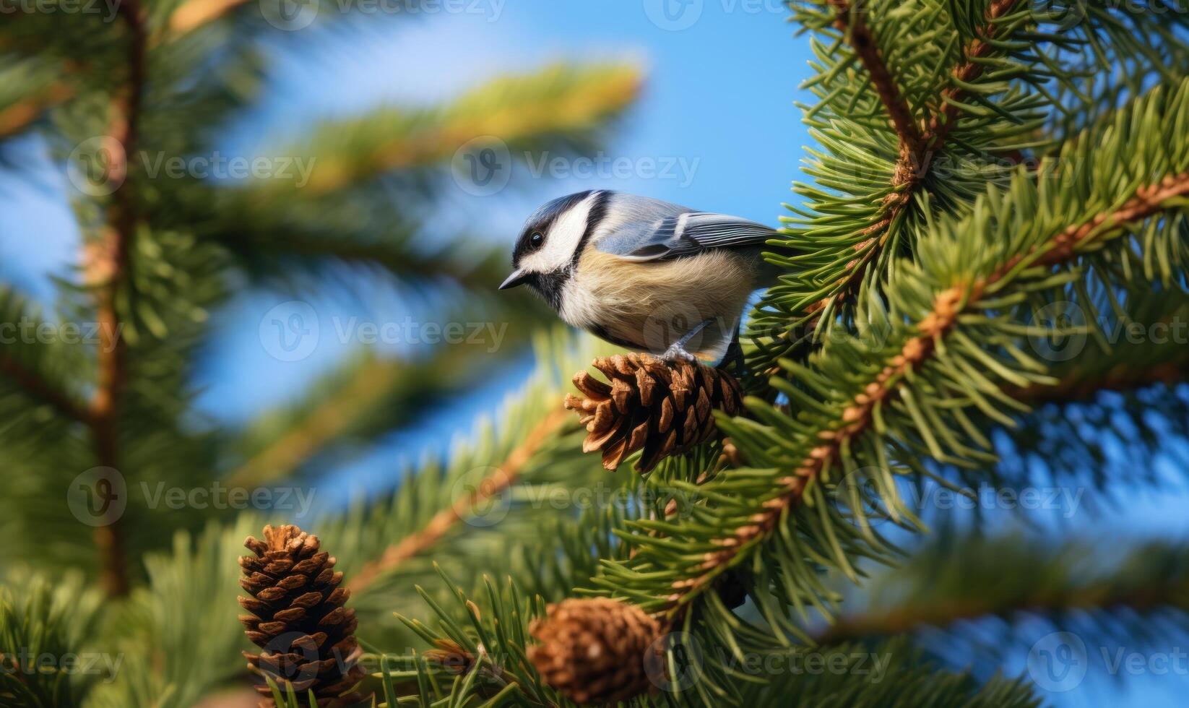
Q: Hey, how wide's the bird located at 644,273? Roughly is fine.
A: 0.05 m, roughly.
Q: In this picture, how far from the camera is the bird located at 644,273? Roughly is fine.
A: I'd estimate 0.44 m.
